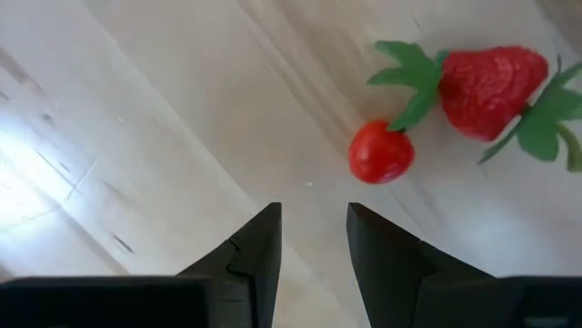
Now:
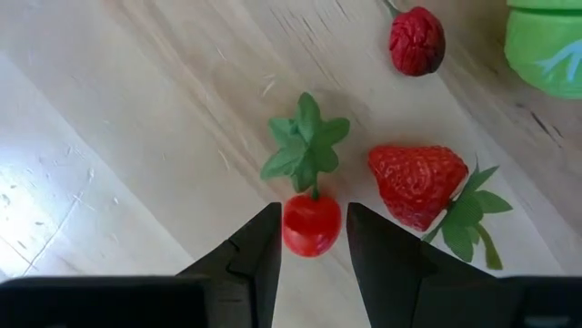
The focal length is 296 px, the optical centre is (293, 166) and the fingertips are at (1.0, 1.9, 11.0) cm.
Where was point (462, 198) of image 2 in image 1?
[540, 102]
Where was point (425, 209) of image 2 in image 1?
[497, 112]
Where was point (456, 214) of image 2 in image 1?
[533, 119]
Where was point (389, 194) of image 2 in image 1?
[455, 104]
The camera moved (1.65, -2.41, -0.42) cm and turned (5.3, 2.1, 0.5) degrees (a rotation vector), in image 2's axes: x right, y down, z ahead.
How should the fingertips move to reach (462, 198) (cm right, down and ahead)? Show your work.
In image 1: (540, 102)
Lens distortion: small
Without the rotation = (540, 102) rotated by (-5.3, -2.1, -0.5) degrees = (518, 130)
Parallax in y = 130 − 198 = -68 px
Pixels from centre = 130 − 166 = -36 px
Depth = (focal length × move down − pixels from centre × move ahead) / parallax = (296 × (-2.41) − (-36) × (-0.42)) / (-68) = (-713.36 − 15.12) / (-68) = -728.48 / (-68) = 10.7 cm
Right of the camera = (x − centre x) × depth / focal length = (462 − 293) × 10.7 / 296 = 6.1 cm
Down from the camera = (y − centre y) × depth / focal length = (198 − 166) × 10.7 / 296 = 1.2 cm
From the fingertips = (right, down, depth) − fingertips = (6.1, 1.2, 10.7) − (1.0, 1.9, 11.0) = (5.1, -0.7, -0.3) cm
Is that point where the fingertips would close? no
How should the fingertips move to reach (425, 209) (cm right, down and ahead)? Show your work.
In image 1: (497, 112)
Lens distortion: small
Without the rotation = (497, 112) rotated by (-5.3, -2.1, -0.5) degrees = (479, 139)
Parallax in y = 139 − 209 = -70 px
Pixels from centre = 139 − 166 = -27 px
Depth = (focal length × move down − pixels from centre × move ahead) / parallax = (296 × (-2.41) − (-27) × (-0.42)) / (-70) = (-713.36 − 11.34) / (-70) = -724.7 / (-70) = 10.4 cm
Right of the camera = (x − centre x) × depth / focal length = (425 − 293) × 10.4 / 296 = 4.6 cm
Down from the camera = (y − centre y) × depth / focal length = (209 − 166) × 10.4 / 296 = 1.5 cm
From the fingertips = (right, down, depth) − fingertips = (4.6, 1.5, 10.4) − (1.0, 1.9, 11.0) = (3.6, -0.4, -0.6) cm
Is that point where the fingertips would close? maybe
